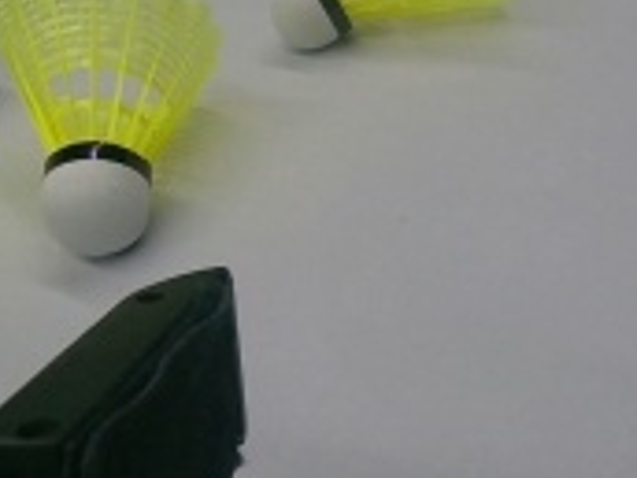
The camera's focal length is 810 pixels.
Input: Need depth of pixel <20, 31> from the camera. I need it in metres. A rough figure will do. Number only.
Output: 0.25
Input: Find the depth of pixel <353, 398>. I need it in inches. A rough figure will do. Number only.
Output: 7
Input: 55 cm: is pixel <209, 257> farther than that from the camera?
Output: no
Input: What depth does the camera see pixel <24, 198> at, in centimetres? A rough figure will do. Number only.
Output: 26
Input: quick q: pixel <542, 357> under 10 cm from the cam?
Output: no
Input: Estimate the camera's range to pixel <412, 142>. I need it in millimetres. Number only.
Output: 246
